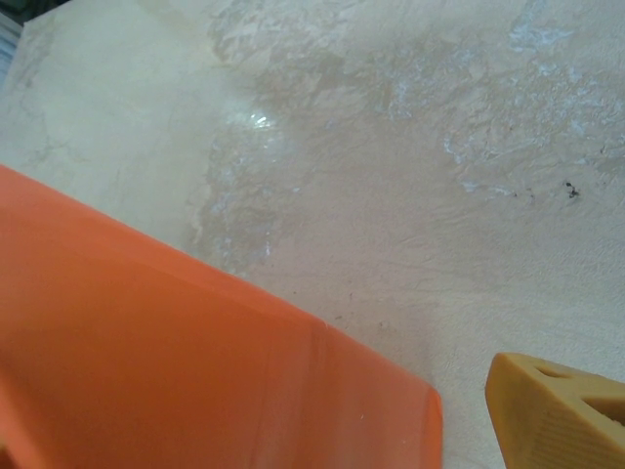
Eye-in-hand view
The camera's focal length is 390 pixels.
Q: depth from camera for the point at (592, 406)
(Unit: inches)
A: approx. 2.7 inches
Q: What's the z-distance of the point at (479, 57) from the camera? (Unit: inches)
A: approx. 9.2 inches
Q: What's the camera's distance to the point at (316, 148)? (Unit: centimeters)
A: approx. 27.5 centimeters
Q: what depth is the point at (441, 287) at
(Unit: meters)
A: approx. 0.209 meters
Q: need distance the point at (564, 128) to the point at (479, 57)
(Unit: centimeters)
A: approx. 6.9 centimeters
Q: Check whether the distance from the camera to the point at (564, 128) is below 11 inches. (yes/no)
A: yes
